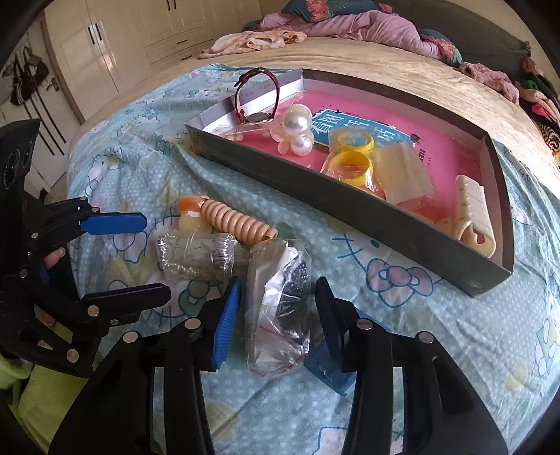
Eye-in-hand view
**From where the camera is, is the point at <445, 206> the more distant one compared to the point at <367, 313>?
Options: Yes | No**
Yes

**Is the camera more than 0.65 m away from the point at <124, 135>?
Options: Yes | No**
No

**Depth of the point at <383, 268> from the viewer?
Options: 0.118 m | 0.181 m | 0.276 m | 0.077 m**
0.118 m

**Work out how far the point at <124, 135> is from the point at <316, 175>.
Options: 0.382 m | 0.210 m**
0.382 m

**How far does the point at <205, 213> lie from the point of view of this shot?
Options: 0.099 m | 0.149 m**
0.149 m

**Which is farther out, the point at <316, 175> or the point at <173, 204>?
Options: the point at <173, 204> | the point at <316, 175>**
the point at <173, 204>

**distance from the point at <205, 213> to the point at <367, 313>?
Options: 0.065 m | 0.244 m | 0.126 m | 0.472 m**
0.126 m

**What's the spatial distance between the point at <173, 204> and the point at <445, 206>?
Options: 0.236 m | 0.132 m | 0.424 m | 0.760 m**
0.236 m

